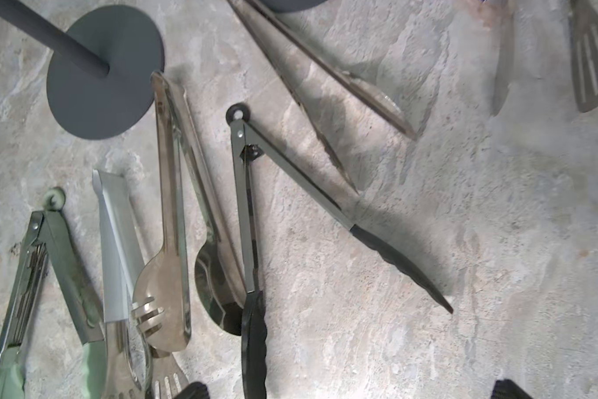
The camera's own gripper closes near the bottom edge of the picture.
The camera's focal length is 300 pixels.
fingertip-to-slotted utensil at (x=591, y=58) lateral offset: 19.8 cm right.
approach-axis distance from fingertips to the slotted utensil at (x=591, y=58): 21.3 cm.
Wrist-cam up/down from the gripper's centerline toward the slotted utensil at (x=591, y=58): Up.
